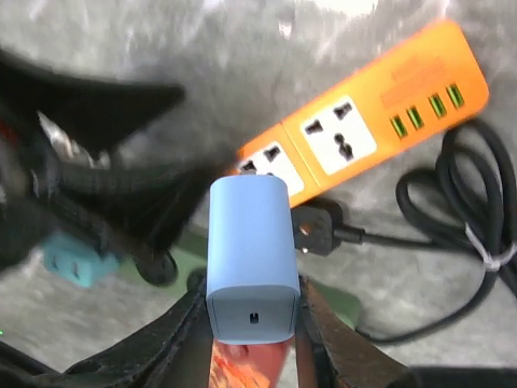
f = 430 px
Q1. What's the minimum gripper opening that fits around the orange power strip? [centimetres]
A1. 4.9

Q2. How far does the orange power strip extend at its longest? [centimetres]
A2. 13.5

Q3. The teal charger located at (253,283) or the orange power strip: which one is farther away from the camera?
A3. orange power strip

